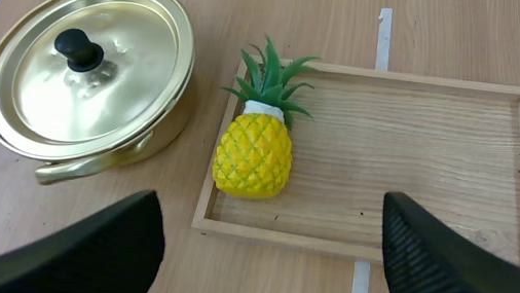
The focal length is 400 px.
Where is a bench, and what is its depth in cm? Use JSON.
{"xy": [448, 26], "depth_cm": 40.5}
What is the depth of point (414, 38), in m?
0.400
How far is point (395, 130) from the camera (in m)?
0.347
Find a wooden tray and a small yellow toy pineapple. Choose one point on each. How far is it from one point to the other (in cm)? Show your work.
Wooden tray: pixel (448, 149), depth ~ 33.6 cm
Small yellow toy pineapple: pixel (253, 156), depth ~ 28.0 cm
Gap in the image plane ~ 15.6 cm
Depth gap = 33.6 - 28.0 = 5.6 cm
Total distance = sqrt(gap in the image plane**2 + depth gap**2) = sqrt(15.6**2 + 5.6**2) = 16.6 cm
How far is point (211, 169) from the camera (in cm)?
32.4
